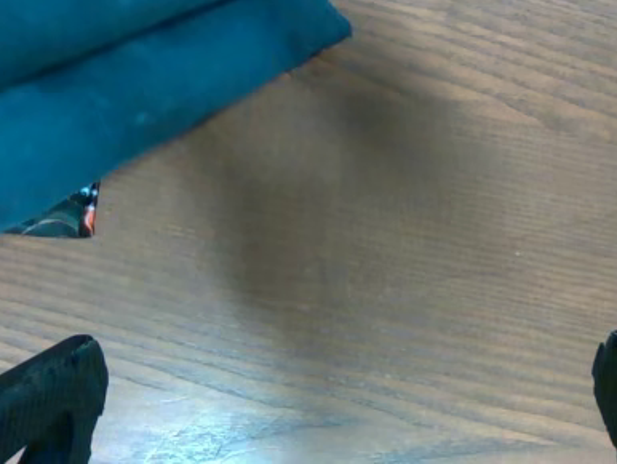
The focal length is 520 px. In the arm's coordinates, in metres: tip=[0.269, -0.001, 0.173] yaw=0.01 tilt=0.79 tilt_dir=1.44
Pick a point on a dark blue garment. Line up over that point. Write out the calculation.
Dark blue garment: pixel (66, 16)
Going straight down, the gripper lands at: (298, 355)
Offset right in the picture ≈ -0.100 m
Offset up in the picture ≈ 0.122 m
Picture right, in the arm's axes = (cos(yaw), sin(yaw)) = (cos(0.01), sin(0.01)) = (1.000, 0.010)
Picture up, in the arm's axes = (-sin(yaw), cos(yaw)) = (-0.010, 1.000)
Move = offset right * picture right + offset up * picture up = -0.100 * (1.000, 0.010) + 0.122 * (-0.010, 1.000) = (-0.101, 0.121) m
New position = tip + move = (0.269, -0.001) + (-0.101, 0.121) = (0.168, 0.120) m
Distance to move = sqrt((-0.101)^2 + 0.121^2) = 0.158 m
Lined up before moving (within 0.02 m)? 0.158 >= 0.02, so no
